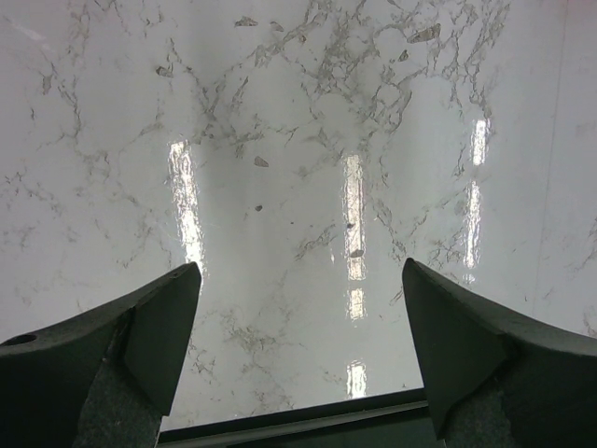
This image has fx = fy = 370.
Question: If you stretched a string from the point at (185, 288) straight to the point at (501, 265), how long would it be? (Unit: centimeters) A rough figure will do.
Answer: About 28 centimeters

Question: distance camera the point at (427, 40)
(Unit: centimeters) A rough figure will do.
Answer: About 26 centimeters

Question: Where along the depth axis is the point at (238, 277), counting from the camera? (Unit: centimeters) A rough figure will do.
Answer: About 28 centimeters

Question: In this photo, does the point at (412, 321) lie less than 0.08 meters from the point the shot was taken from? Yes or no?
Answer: No

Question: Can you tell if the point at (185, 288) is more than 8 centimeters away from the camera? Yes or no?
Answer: Yes

